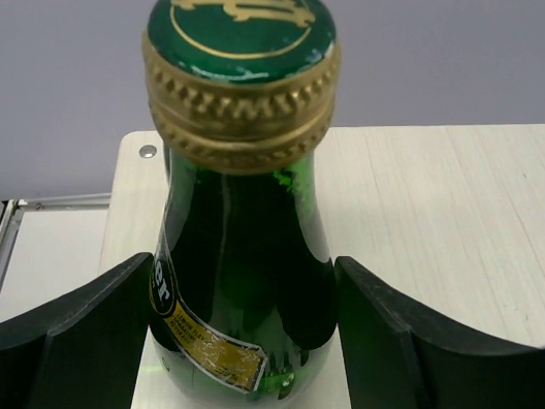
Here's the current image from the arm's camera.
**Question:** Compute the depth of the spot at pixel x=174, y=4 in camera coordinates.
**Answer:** 0.080 m.

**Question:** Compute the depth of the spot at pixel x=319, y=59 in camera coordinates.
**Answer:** 0.074 m.

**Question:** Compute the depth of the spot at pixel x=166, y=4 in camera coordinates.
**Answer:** 0.080 m.

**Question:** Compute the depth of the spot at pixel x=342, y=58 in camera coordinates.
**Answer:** 0.468 m.

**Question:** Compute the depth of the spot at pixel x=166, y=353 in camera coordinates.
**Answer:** 0.129 m.

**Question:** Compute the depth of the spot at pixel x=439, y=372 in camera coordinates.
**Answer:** 0.062 m.

